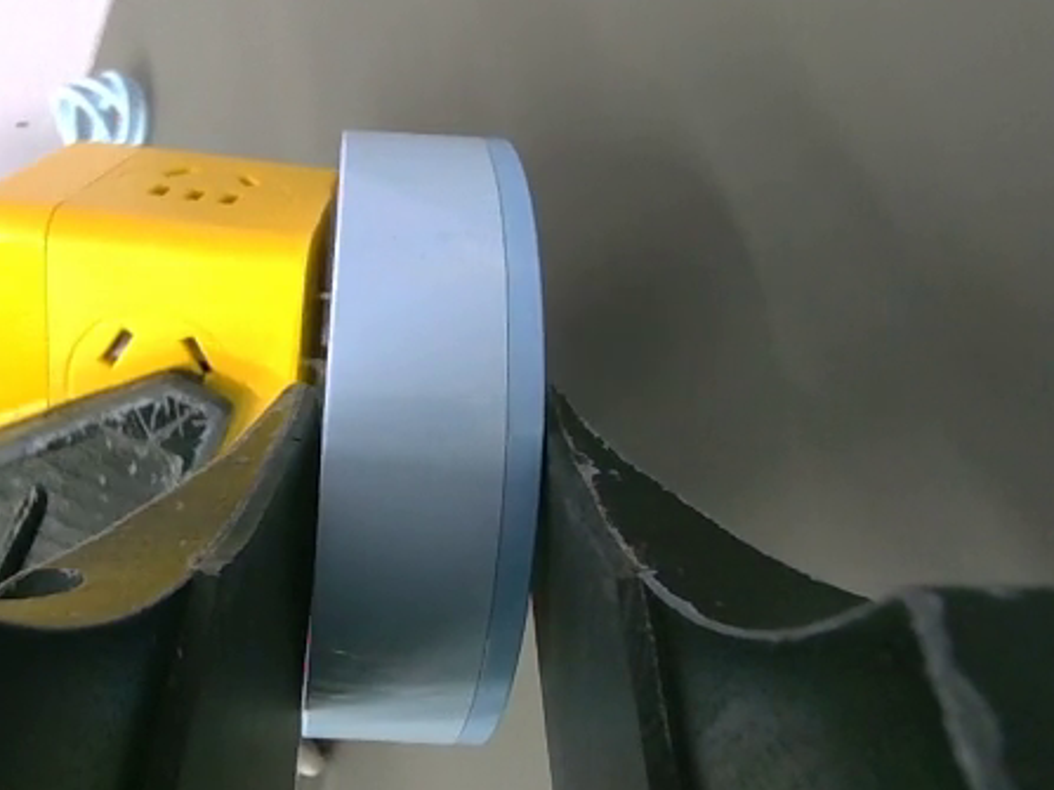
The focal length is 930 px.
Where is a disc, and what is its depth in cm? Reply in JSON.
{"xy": [435, 319], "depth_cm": 11.8}
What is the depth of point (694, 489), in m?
0.177
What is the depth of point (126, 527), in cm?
8.8
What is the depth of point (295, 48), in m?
0.342
